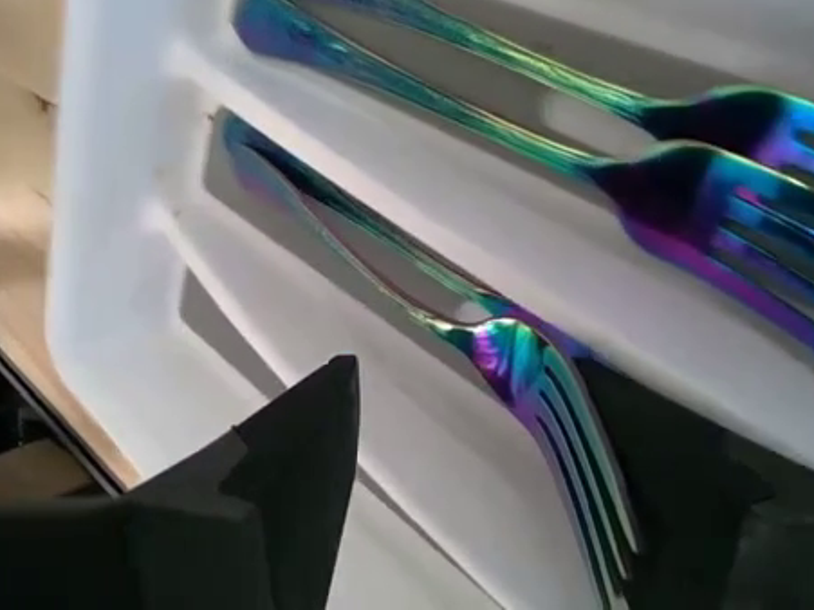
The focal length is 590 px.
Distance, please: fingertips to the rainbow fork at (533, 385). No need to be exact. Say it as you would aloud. Three centimetres
